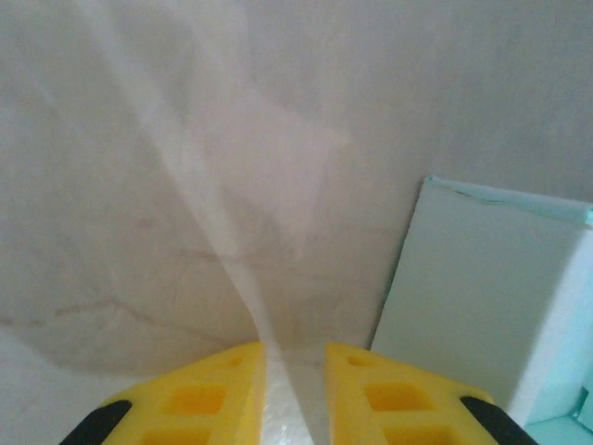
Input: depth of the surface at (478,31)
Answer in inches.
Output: 3.5 in
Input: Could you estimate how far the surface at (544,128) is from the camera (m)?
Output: 0.112 m
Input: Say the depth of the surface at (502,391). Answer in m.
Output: 0.073 m
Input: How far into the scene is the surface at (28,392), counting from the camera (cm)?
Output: 7.1 cm
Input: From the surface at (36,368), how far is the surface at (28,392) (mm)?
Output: 6 mm
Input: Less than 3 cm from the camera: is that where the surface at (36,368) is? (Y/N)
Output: N
